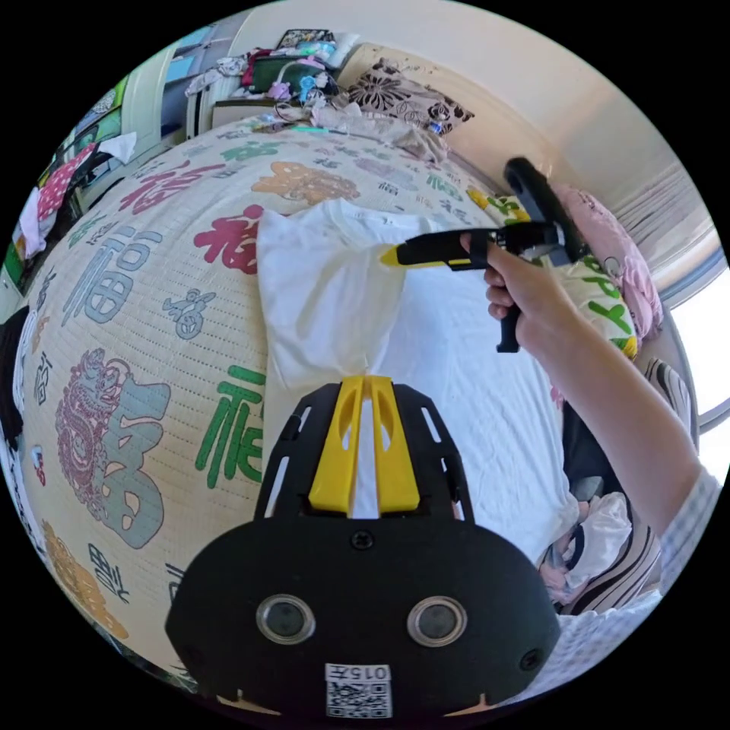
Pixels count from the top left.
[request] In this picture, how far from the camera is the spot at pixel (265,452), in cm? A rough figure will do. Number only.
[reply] 16
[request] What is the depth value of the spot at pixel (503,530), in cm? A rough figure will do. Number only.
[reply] 23
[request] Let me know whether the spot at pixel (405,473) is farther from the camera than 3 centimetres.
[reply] Yes.
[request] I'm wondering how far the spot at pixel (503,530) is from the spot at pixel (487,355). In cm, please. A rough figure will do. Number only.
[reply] 27
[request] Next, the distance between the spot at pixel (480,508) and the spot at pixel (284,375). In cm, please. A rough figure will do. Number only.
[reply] 29
